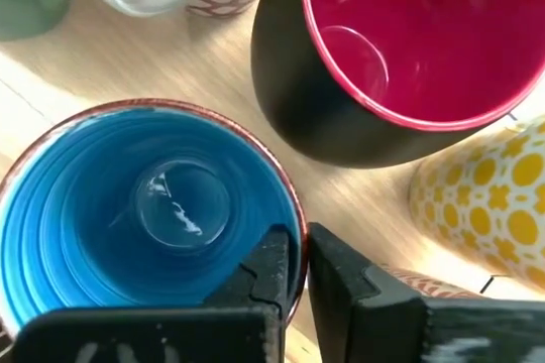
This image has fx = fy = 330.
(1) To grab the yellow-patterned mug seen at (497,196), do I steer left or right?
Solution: From what I can see, right.
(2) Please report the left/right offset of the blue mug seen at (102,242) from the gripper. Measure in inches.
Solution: That's 2.9 inches to the left.
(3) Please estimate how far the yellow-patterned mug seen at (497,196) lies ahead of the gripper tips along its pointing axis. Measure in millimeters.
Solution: Something like 21 millimeters.
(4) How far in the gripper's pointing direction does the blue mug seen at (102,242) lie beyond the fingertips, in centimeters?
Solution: About 1.5 centimeters.
